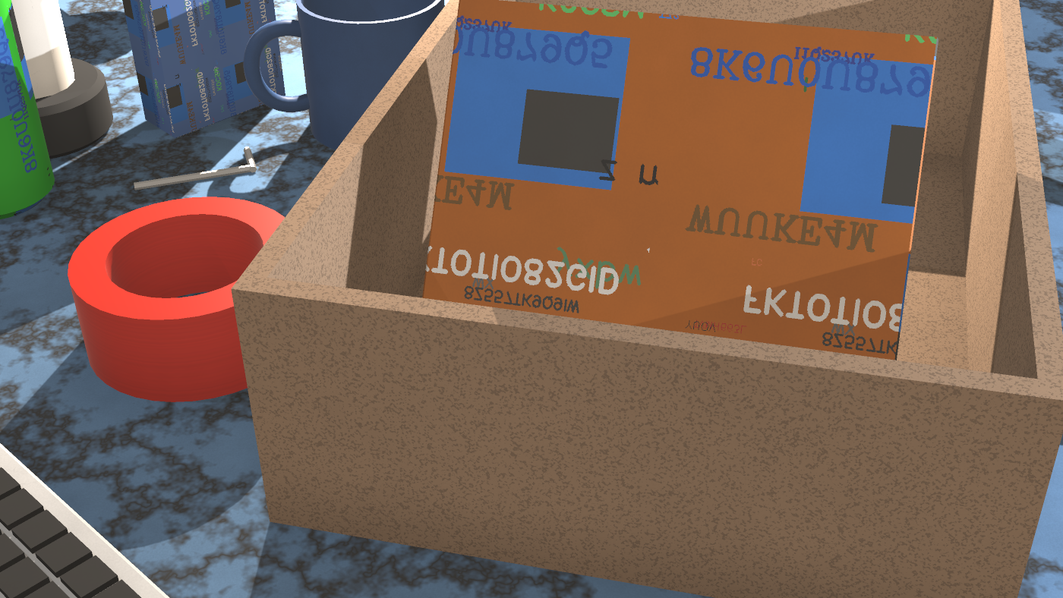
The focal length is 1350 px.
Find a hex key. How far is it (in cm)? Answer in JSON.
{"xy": [201, 175], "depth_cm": 81.8}
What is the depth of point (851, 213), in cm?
55.5
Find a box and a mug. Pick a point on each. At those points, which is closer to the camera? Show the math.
Box: at (682, 173), depth: about 56.9 cm
Mug: at (342, 57), depth: about 80.8 cm
Compare the depths: 56.9 < 80.8
Closer to the camera: box
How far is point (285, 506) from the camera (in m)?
0.569
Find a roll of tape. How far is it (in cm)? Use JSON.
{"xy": [168, 265], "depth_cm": 70.5}
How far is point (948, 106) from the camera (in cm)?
81.2
